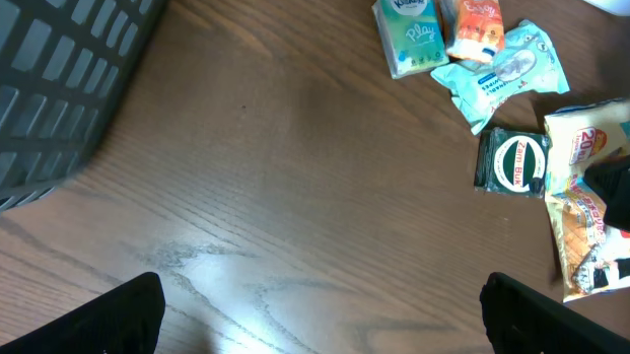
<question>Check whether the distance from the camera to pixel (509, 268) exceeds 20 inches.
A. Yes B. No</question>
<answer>B</answer>
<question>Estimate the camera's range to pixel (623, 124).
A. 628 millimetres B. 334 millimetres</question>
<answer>B</answer>
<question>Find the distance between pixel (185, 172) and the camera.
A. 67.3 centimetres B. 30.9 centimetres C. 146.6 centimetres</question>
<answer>B</answer>
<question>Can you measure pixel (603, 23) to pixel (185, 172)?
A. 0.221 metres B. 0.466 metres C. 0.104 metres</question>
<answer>B</answer>
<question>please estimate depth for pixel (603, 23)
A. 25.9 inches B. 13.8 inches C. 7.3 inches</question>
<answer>B</answer>
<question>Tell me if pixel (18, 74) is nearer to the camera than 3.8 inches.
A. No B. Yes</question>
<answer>A</answer>
